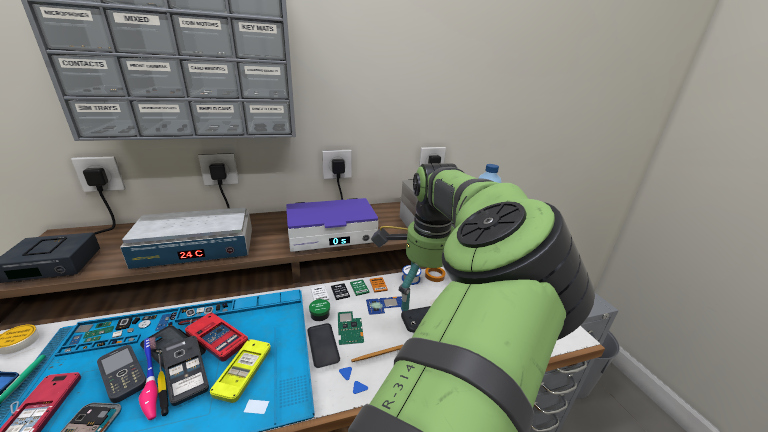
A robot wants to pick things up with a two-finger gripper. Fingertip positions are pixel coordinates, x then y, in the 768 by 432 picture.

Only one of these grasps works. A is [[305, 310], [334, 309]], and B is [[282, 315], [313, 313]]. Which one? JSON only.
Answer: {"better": "A", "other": "finger_hits_object"}

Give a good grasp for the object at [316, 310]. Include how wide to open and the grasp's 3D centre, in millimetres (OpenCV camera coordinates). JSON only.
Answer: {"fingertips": [[305, 314], [334, 311]], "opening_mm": 61, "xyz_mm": [-136, 205, 674]}

